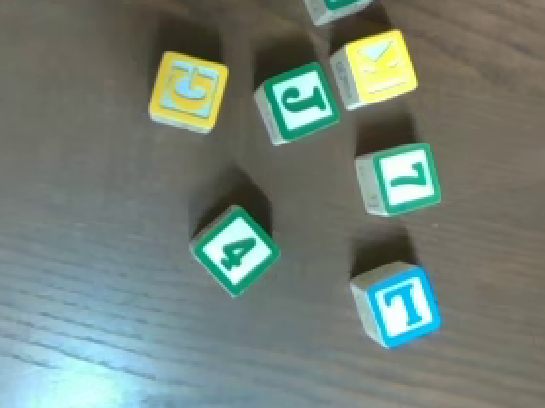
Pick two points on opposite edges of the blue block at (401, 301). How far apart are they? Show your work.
True span: about 3.6 cm
Opposite edges: (361, 318), (432, 289)
Span in pixels = sqrt((432 - 361)^2 + (318 - 289)^2) = 77 px
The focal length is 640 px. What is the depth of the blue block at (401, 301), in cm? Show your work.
Distance from the camera = focal length * true span / span in pixels = 640 * 3.6 / 77 = 29.9 cm
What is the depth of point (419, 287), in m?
0.299
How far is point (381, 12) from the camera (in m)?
0.338
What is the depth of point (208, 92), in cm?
28.8
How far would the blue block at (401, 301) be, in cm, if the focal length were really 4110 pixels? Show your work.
Distance from the camera = focal length * true span / span in pixels = 4110 * 3.6 / 77 = 192.2 cm
